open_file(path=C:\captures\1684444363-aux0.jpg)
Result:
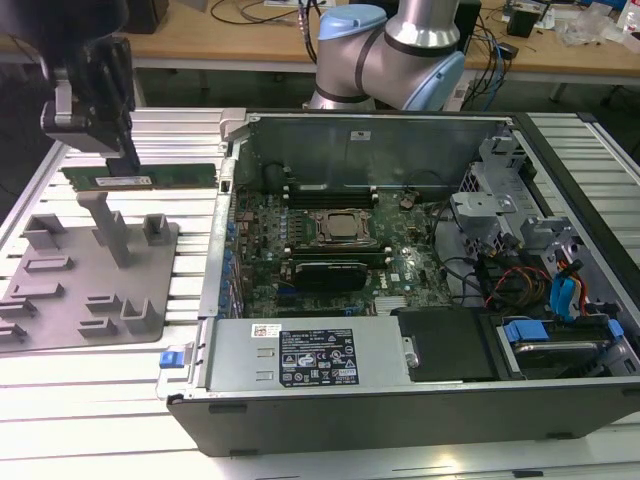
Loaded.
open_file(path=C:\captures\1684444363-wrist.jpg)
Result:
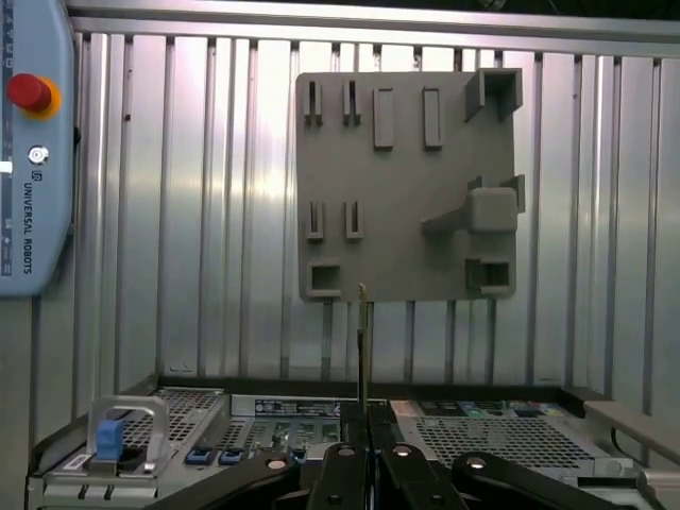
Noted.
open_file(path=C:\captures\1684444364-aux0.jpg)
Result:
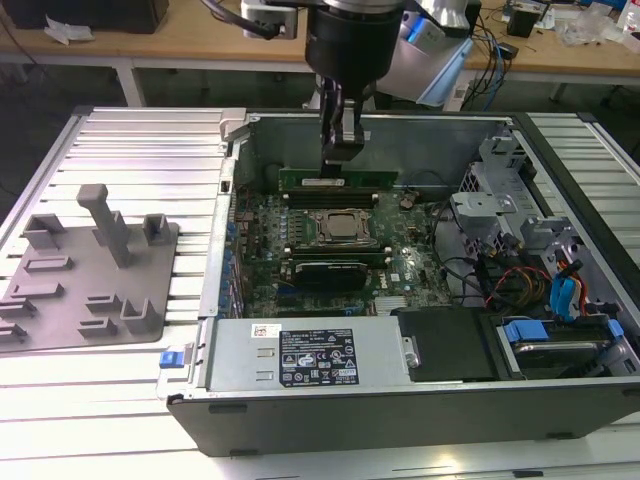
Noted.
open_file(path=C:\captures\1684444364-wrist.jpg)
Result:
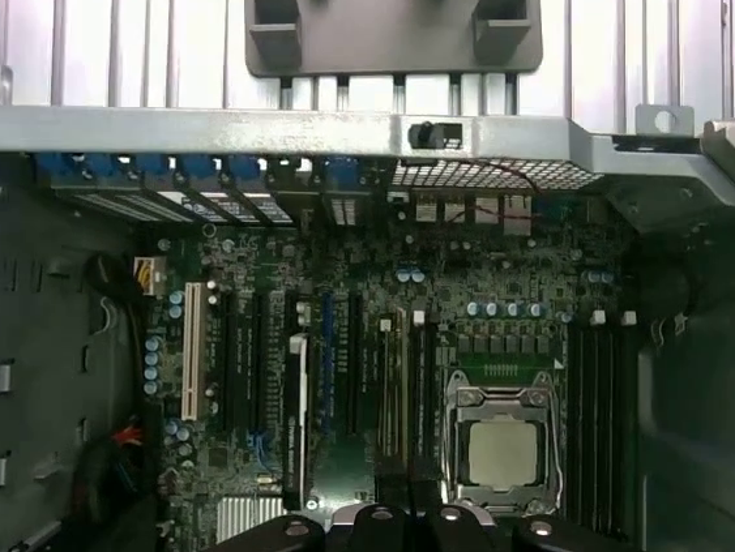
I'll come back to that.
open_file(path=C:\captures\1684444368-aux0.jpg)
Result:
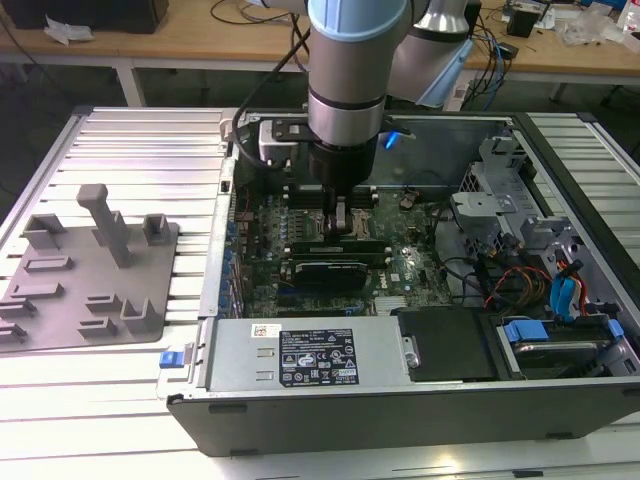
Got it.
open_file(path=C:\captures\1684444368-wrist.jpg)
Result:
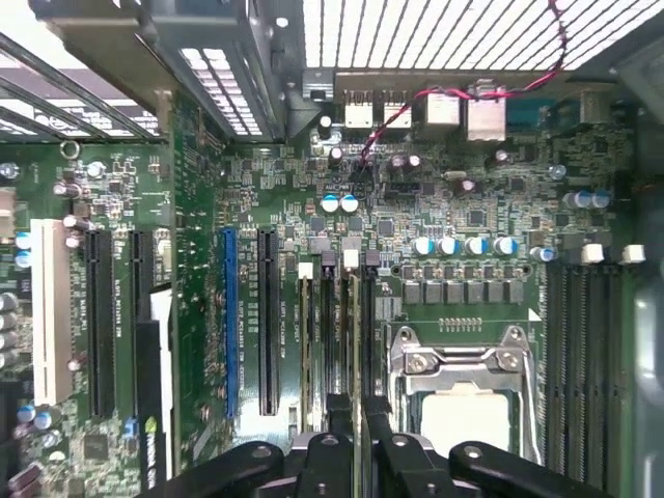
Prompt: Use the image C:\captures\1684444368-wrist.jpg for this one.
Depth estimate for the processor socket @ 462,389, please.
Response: It's about 202 millimeters away.

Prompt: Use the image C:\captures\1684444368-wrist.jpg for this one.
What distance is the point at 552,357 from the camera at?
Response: About 206 millimeters from the camera.

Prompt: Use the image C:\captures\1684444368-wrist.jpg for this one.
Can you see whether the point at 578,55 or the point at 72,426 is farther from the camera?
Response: The point at 72,426 is deeper.

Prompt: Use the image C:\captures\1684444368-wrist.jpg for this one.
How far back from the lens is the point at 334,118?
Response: Looks like 197 millimeters.

